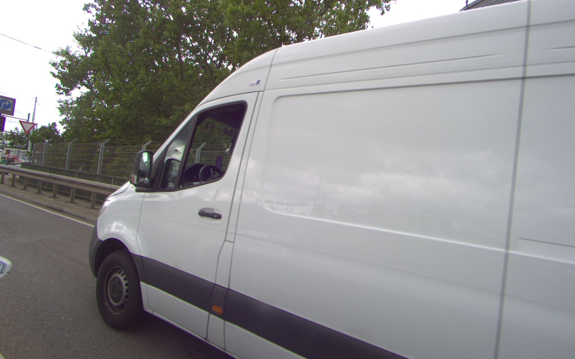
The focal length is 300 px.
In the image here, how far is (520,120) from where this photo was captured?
1.29 m

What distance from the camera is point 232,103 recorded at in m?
2.33

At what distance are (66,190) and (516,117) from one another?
13999 millimetres

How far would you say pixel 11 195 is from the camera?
35.1 ft

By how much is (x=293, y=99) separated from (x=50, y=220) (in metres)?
8.07

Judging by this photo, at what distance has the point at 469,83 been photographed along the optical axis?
55.5 inches

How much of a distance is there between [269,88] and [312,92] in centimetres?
37

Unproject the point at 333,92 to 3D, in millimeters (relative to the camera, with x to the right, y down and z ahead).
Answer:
(280, -576, 1859)

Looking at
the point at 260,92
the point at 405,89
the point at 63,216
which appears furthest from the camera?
the point at 63,216

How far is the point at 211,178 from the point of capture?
7.44 ft

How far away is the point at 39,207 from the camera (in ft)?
29.7

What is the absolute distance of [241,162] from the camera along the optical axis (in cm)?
293

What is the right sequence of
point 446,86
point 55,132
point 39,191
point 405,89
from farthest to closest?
1. point 55,132
2. point 39,191
3. point 405,89
4. point 446,86

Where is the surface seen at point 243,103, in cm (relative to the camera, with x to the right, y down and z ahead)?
(-35, -62, 225)

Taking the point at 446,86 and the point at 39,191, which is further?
the point at 39,191

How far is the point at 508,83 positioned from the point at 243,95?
1.64 m

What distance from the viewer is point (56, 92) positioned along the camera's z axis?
679 inches

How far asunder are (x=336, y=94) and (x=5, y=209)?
33.0ft

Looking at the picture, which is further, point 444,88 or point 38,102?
point 38,102

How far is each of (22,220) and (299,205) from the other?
26.6 ft

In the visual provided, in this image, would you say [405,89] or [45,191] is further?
[45,191]

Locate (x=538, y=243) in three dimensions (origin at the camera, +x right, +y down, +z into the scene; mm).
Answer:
(970, 211, 1150)

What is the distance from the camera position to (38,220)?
708 cm
